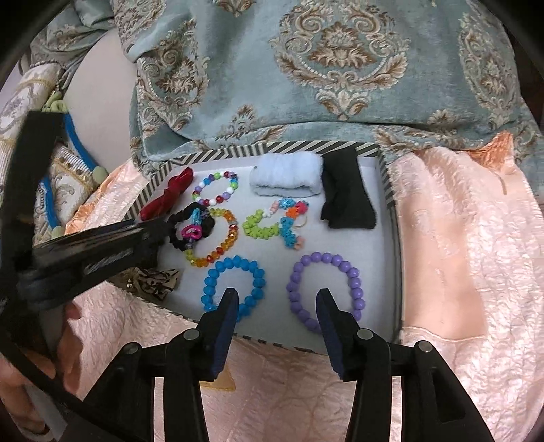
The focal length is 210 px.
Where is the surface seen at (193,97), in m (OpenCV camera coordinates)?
(-0.157, -0.282, 0.318)

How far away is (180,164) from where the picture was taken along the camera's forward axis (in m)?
0.316

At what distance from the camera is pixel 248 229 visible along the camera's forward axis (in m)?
0.215

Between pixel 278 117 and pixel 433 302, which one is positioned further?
pixel 278 117

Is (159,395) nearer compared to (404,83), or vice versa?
(159,395)

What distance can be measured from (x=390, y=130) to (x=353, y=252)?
0.217 m

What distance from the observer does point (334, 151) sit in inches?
8.61

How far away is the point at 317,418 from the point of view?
0.343ft

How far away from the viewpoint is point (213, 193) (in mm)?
273

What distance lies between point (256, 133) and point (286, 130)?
0.050m

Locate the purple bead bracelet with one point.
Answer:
(354, 282)

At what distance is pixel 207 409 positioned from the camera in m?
0.121

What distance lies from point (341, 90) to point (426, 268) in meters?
0.273

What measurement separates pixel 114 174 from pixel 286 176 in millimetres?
543

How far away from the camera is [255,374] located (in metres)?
0.135

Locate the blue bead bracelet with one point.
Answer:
(258, 283)

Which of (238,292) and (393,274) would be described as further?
(238,292)

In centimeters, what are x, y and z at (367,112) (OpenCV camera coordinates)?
(14.0, -19.5, 24.9)

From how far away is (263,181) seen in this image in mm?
222
